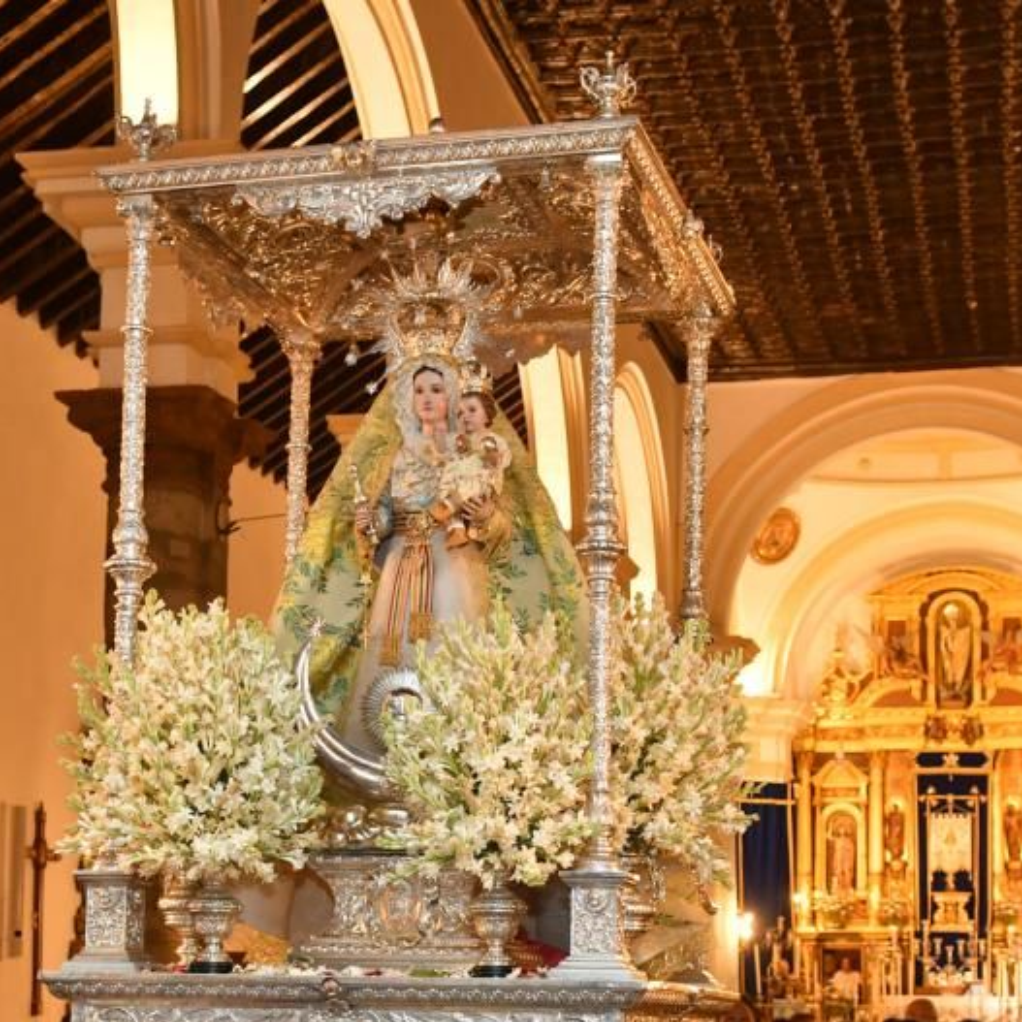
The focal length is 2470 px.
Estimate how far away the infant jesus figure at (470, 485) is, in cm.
700.4
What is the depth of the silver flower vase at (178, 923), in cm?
653.9
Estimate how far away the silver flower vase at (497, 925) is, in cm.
627.7
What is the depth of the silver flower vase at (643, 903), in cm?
681.6
